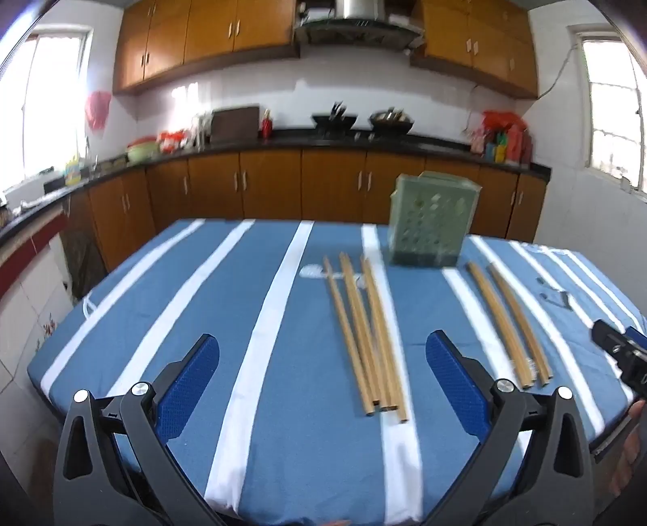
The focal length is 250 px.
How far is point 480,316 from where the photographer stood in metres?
0.28

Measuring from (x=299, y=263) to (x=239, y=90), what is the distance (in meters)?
1.96

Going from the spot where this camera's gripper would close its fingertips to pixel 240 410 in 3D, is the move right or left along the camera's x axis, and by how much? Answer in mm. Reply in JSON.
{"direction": "left", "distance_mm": 67}

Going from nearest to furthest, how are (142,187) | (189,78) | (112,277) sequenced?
(112,277) < (142,187) < (189,78)

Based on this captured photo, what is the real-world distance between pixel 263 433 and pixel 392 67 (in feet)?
7.34

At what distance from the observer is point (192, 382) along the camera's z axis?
0.08 metres

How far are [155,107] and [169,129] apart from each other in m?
0.32

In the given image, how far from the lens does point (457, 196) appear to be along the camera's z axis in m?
0.33

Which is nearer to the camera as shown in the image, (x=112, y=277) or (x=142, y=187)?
(x=112, y=277)

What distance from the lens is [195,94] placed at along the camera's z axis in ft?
5.20

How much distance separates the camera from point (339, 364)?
22.2 cm

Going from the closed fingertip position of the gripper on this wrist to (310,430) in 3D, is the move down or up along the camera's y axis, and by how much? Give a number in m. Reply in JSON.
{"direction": "down", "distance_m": 0.094}

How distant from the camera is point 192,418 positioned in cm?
15.6

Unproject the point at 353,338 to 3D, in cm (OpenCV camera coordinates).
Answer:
(3.2, 7.9, 25.4)

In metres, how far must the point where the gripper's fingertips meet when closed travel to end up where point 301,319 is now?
0.15

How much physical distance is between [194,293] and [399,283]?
28.5cm

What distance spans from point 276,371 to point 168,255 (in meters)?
0.32

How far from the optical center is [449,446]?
5.44 inches

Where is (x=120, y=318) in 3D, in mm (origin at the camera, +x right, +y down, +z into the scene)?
(-267, 74, 244)

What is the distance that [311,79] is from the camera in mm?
1572

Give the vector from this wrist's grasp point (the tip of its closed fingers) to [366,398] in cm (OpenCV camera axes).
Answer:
(3.7, 7.9, 5.6)

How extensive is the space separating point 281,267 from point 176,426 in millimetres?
318

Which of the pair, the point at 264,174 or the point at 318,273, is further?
the point at 264,174

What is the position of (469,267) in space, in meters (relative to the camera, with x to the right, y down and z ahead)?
(0.258, 0.008, 0.387)

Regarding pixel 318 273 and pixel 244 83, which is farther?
pixel 244 83

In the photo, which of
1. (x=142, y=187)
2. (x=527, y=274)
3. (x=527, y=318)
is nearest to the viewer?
(x=527, y=318)

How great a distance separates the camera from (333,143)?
4.360ft
